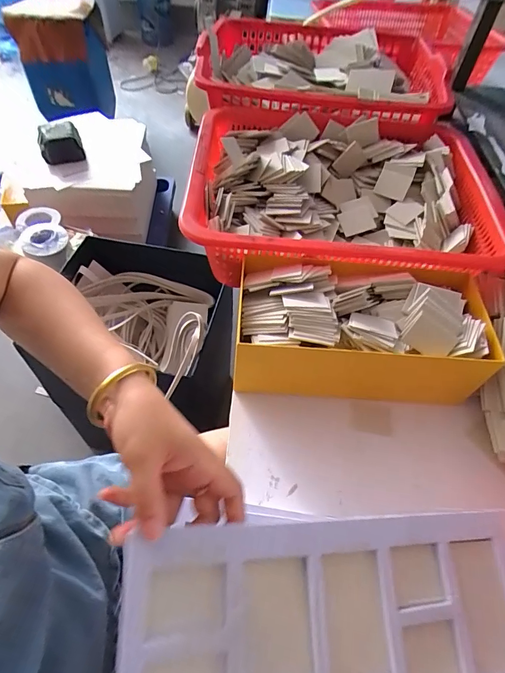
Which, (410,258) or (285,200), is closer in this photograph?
(410,258)

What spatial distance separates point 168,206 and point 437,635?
170.4 centimetres

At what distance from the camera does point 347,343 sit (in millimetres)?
473

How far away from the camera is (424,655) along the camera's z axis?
12.20 inches

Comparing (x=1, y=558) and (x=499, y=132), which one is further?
(x=499, y=132)

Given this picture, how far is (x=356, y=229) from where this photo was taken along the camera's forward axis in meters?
0.64

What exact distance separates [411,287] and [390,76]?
0.50 m

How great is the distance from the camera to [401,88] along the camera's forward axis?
2.660 ft

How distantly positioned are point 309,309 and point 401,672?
13.17 inches

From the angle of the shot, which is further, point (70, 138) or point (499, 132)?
point (70, 138)

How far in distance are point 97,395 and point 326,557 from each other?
0.770 feet

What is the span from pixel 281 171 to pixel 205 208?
142 mm

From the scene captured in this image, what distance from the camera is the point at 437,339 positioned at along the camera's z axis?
466mm

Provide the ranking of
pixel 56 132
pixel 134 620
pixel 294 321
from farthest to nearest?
pixel 56 132, pixel 294 321, pixel 134 620

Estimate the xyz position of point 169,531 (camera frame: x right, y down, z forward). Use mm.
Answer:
(-58, 136, 276)

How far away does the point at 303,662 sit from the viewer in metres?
0.30

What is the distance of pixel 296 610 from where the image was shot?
313mm

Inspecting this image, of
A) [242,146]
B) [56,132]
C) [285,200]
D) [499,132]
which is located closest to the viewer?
[285,200]

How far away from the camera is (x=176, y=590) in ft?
0.87

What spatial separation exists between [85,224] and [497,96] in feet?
4.18

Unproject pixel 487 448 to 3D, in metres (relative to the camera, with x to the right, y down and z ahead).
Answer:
(0.297, 0.141, 0.499)

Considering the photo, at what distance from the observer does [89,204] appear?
1379 millimetres

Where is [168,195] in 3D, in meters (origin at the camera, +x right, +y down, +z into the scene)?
(-0.368, -0.620, 1.733)
